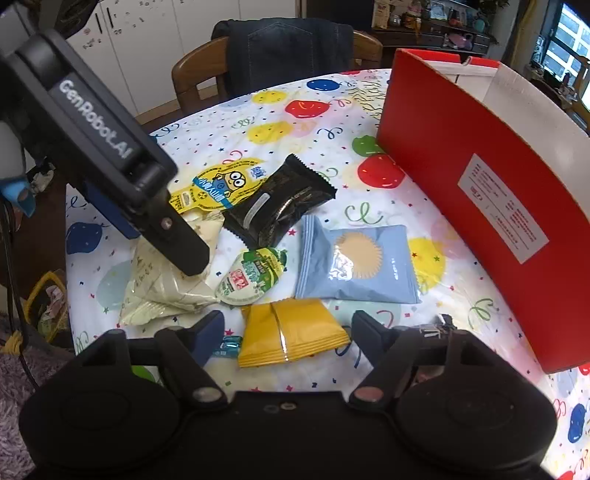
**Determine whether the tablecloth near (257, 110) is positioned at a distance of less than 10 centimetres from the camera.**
No

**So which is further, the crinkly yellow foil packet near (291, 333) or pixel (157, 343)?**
The crinkly yellow foil packet near (291, 333)

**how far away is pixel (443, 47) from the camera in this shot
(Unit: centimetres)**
215.4 centimetres

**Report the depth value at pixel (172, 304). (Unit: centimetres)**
15.0 centimetres

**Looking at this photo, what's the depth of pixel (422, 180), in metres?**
0.219 metres

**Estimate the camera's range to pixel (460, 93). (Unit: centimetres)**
13.5 centimetres

